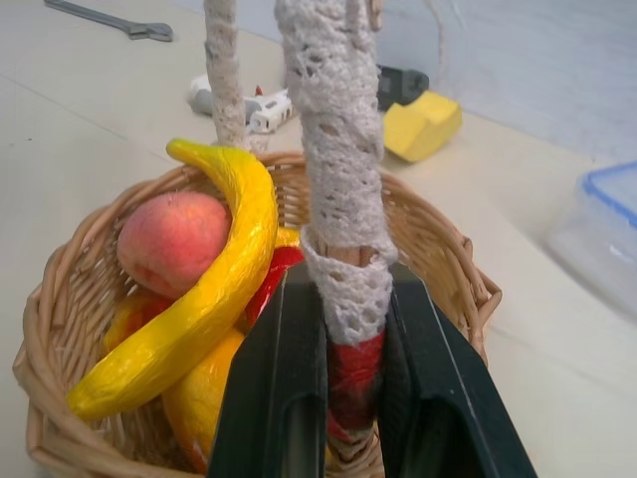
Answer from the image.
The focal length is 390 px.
In this image, the depth of the surface at x=407, y=256 is roughly 0.243 m.
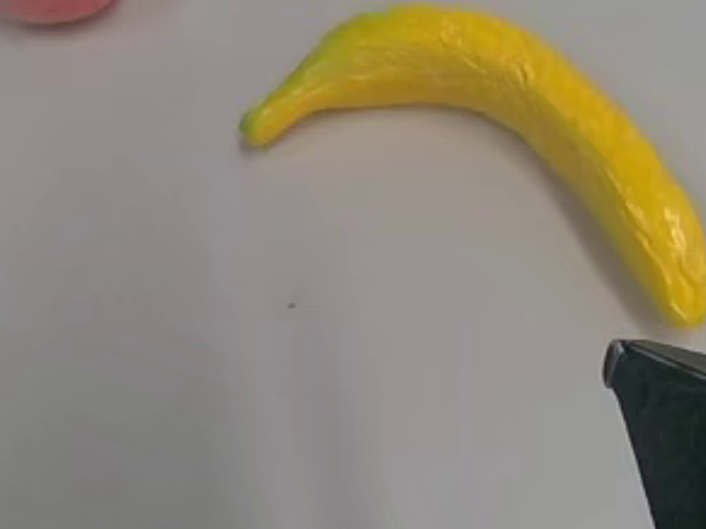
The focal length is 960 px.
In this image, the depth of the surface at x=35, y=253 is roughly 0.311 m.
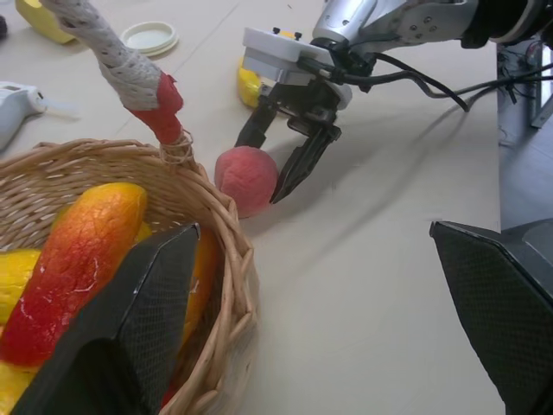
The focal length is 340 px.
In this image, the depth of the surface at x=537, y=258 is roughly 0.069 m.
